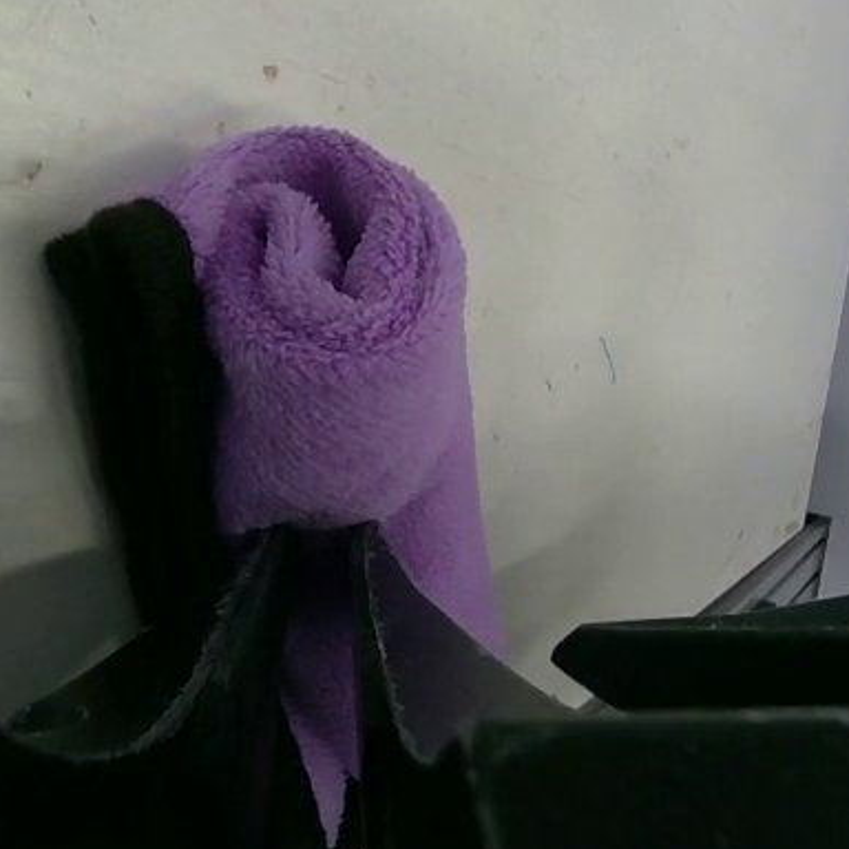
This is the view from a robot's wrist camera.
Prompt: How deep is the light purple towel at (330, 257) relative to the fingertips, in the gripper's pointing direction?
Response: about 2 cm

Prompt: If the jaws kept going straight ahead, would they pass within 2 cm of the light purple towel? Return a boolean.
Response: false

